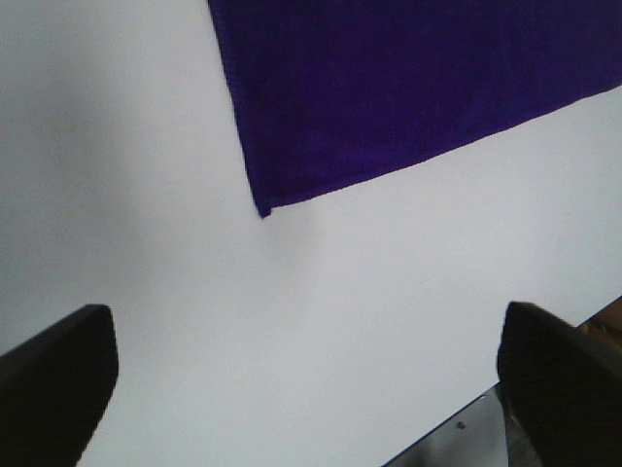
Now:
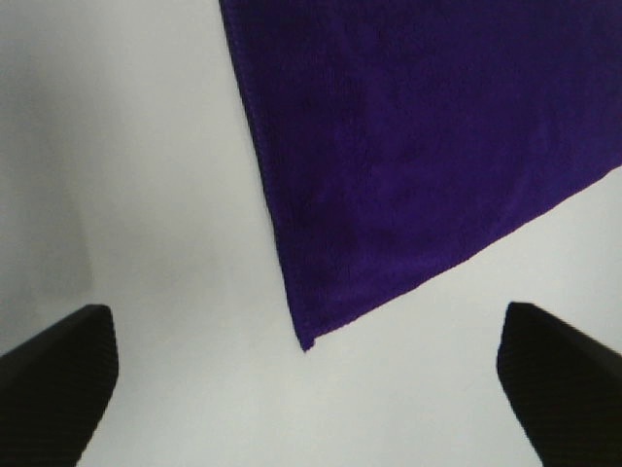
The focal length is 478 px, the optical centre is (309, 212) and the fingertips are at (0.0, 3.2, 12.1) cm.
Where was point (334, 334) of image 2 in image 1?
[292, 208]
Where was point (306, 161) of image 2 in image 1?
[263, 47]
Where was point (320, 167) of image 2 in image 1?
[275, 55]
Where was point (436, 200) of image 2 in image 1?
[392, 101]
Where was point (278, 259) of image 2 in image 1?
[238, 134]
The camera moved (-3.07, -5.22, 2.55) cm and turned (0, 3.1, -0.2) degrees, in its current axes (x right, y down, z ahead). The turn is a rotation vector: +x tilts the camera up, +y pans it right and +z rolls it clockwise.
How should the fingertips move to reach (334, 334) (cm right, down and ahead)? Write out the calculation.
Match in image 1: (292, 208)
Lens distortion: small
With the camera's turn undone = (292, 208) rotated by (0, -3.1, 0.2) degrees = (266, 208)
Shift in y = 208 - 334 = -126 px
Pixels from centre = 208 - 212 = -4 px
Depth = (focal length * move down - pixels from centre * move ahead) / shift = (478 * (-5.22) - (-4) * 2.55) / (-126) = (-2495.16 - (-10.2)) / (-126) = -2484.96 / (-126) = 19.7 cm
Right of the camera = (x - centre x) * depth / focal length = (334 - 309) * 19.7 / 478 = 1.0 cm
Down from the camera = (y - centre y) * depth / focal length = (334 - 212) * 19.7 / 478 = 5.0 cm
From the fingertips = (right, down, depth) - fingertips = (1.0, 5.0, 19.7) - (0.0, 3.2, 12.1) = (1.0, 1.8, 7.6) cm
Would closing now pinch that exact spot? no
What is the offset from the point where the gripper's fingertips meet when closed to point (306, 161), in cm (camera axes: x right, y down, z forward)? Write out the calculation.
Match in image 1: (263, 47)
Lens distortion: small
With the camera's turn undone = (263, 47) rotated by (0, -3.1, 0.2) degrees = (237, 46)
Shift in y = 46 - 161 = -115 px
Pixels from centre = 46 - 212 = -166 px
Depth = (focal length * move down - pixels from centre * move ahead) / shift = (478 * (-5.22) - (-166) * 2.55) / (-115) = (-2495.16 - (-423.3)) / (-115) = -2071.86 / (-115) = 18.0 cm
Right of the camera = (x - centre x) * depth / focal length = (306 - 309) * 18.0 / 478 = -0.1 cm
Down from the camera = (y - centre y) * depth / focal length = (161 - 212) * 18.0 / 478 = -1.9 cm
From the fingertips = (right, down, depth) - fingertips = (-0.1, -1.9, 18.0) - (0.0, 3.2, 12.1) = (-0.1, -5.1, 5.9) cm
Would closing now pinch that exact spot? no
